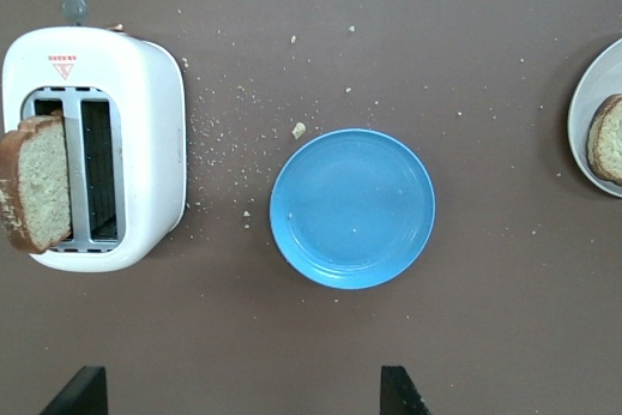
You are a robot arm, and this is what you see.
Operator: Camera distance of the toaster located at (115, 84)?
Robot: around 0.395 meters
Operator: Tell me the gap between the fingertips and the blue plate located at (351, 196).
Robot: around 0.423 meters
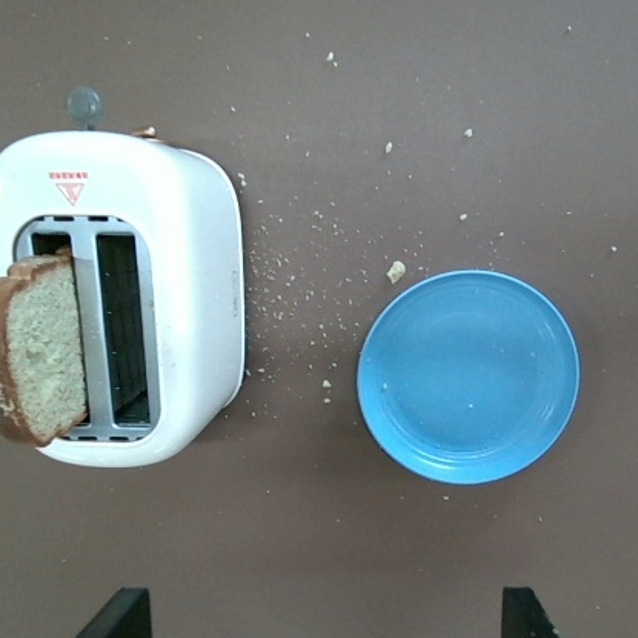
Operator: Camera distance of the white toaster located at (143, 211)?
Robot: around 0.367 meters
Operator: Tell me the gap between the fingertips and the blue plate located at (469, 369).
Robot: around 0.402 meters
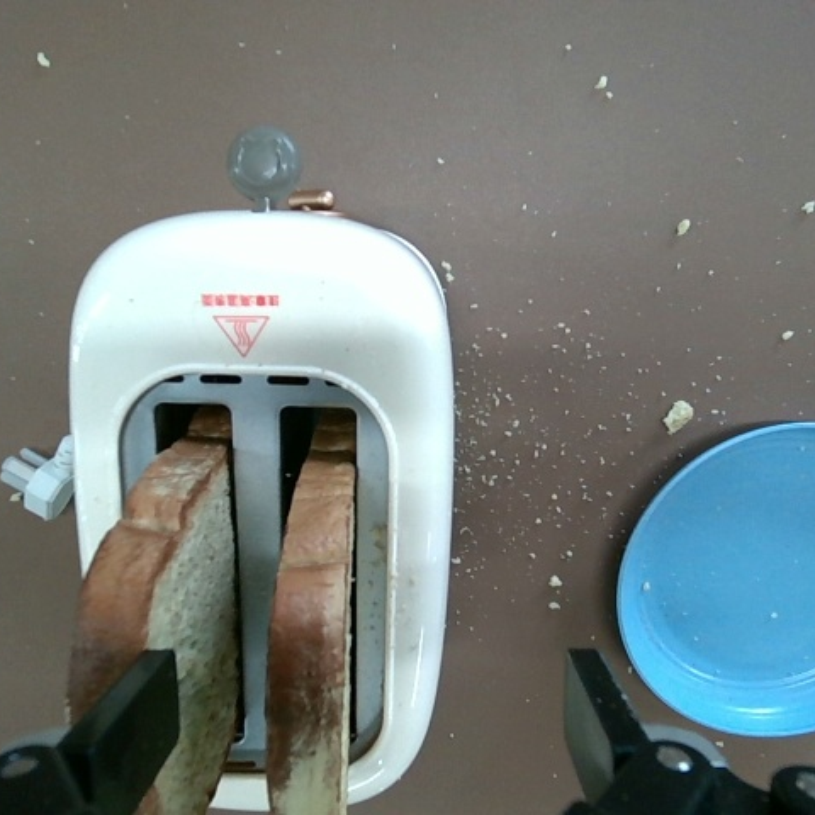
Operator: Camera distance of the blue plate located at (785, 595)?
Robot: around 0.395 meters
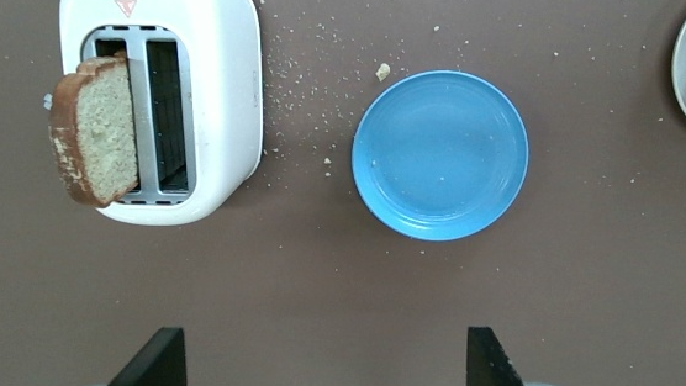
Operator: Camera distance of the blue plate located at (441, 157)?
Robot: around 0.554 meters
